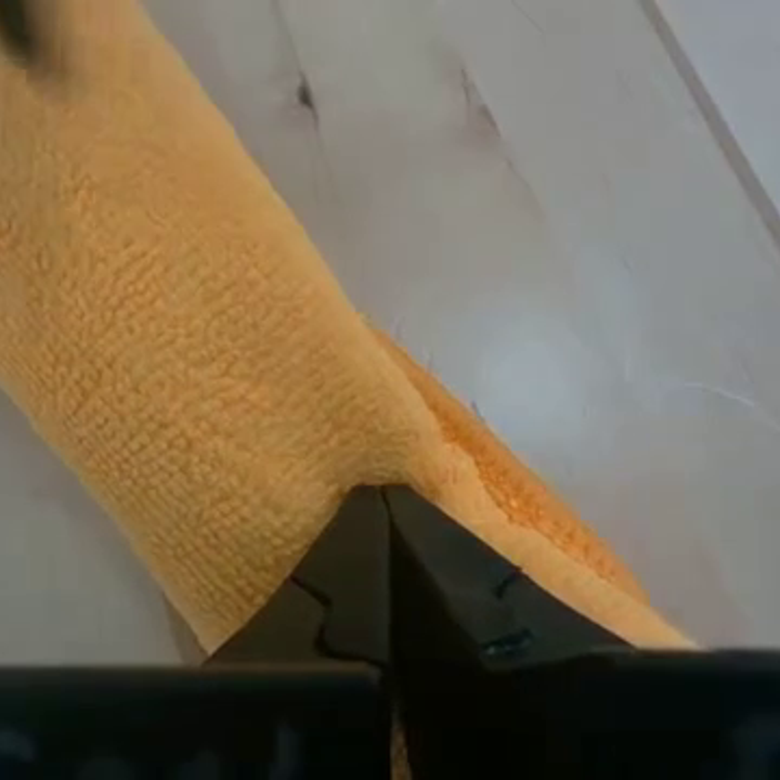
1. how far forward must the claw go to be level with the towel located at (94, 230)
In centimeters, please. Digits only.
1.1
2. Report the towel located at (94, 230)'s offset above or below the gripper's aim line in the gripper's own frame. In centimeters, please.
up 4.2
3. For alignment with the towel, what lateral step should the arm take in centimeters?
left 4.2
